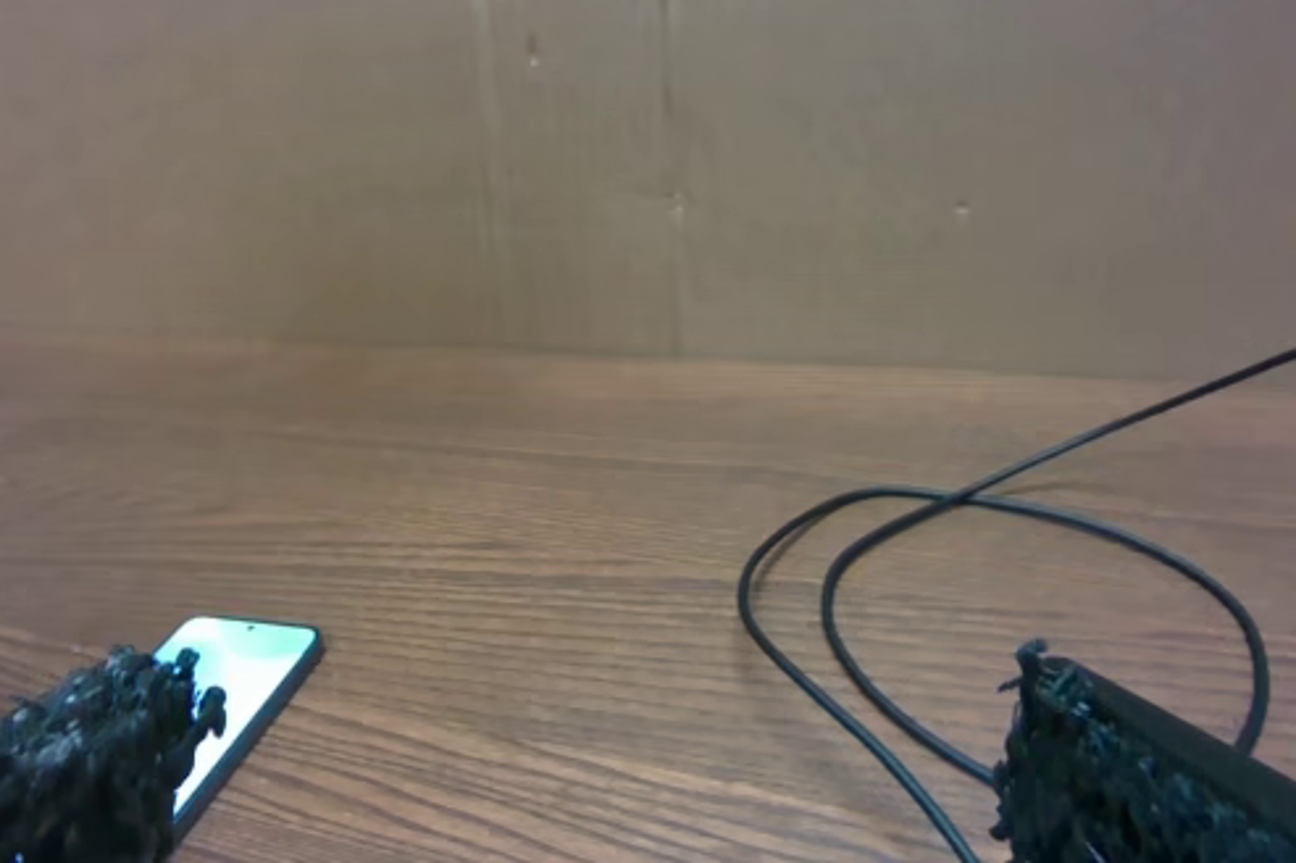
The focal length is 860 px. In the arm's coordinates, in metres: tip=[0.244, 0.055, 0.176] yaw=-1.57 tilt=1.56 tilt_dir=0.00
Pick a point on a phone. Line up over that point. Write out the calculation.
Phone: at (261, 653)
Going straight down, the gripper lands: below the picture
Error right in the picture ≈ -0.170 m
Error up in the picture ≈ 0.219 m
Picture right, in the arm's axes = (cos(yaw), sin(yaw)) = (cos(-1.57), sin(-1.57)) = (0.001, -1.000)
Picture up, in the arm's axes = (-sin(yaw), cos(yaw)) = (1.000, 0.001)
Move = error right · picture right + error up · picture up = -0.170 · (0.001, -1.000) + 0.219 · (1.000, 0.001) = (0.219, 0.170) m
Goal = tip + move = (0.244, 0.055) + (0.219, 0.170) = (0.463, 0.225) m
Length of the move = √(0.219² + 0.170²) = 0.277 m
Lined up before the move (within 0.02 m)? 0.277 ≥ 0.02, so no
